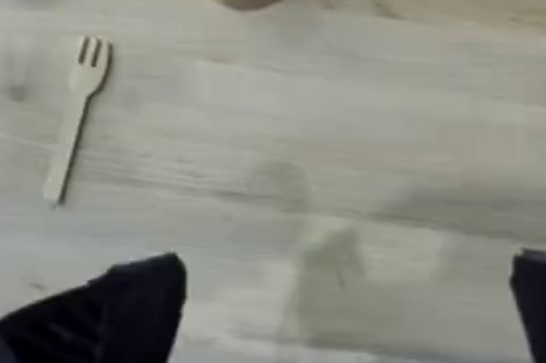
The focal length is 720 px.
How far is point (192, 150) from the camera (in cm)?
48.6
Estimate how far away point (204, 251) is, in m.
0.486
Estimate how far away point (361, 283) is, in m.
0.486
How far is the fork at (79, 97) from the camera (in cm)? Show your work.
Real size ≈ 11.4 cm
Endpoints: (45, 199), (99, 38)
Apparent size = √((99 − 45)² + (199 − 38)²) = 170 px
Depth = focal length × real size / apparent size = 720 × 11.4 / 170 = 48.3 cm
